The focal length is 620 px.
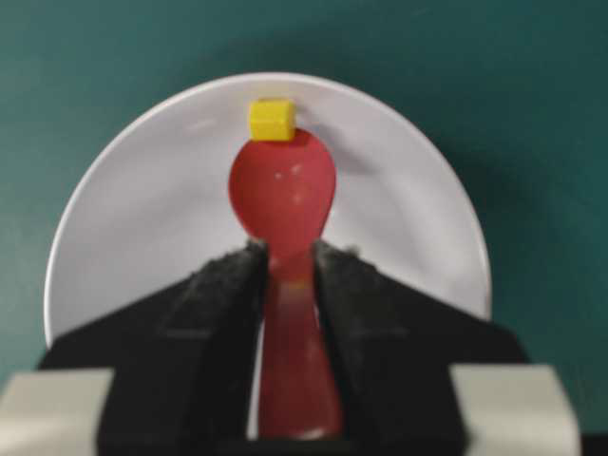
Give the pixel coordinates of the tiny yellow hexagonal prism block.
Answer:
[271, 120]

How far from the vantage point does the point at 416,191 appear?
0.231 metres

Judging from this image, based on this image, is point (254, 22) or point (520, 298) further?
point (254, 22)

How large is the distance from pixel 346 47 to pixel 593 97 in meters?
0.113

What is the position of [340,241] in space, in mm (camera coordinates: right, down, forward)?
(17, 2, 262)

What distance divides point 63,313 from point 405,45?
0.190 metres

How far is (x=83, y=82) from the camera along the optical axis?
31.3 centimetres

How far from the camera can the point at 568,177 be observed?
26.6 cm

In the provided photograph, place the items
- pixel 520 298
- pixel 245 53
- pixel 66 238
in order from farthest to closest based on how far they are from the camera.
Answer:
pixel 245 53 > pixel 520 298 > pixel 66 238

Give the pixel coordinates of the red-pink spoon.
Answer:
[283, 195]

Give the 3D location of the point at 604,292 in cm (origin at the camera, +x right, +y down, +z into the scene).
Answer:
(12.6, 2.3, 25.5)

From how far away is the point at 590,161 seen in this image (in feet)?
0.871

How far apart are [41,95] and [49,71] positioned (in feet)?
0.044

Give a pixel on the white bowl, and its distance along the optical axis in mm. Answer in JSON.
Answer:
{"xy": [153, 199], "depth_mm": 256}

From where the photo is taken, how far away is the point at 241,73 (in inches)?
11.80

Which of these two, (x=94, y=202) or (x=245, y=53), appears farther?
(x=245, y=53)

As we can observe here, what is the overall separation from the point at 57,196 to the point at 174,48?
3.67 inches

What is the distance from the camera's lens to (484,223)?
0.269 meters

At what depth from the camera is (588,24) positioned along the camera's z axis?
0.904 ft

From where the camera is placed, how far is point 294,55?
29.7cm
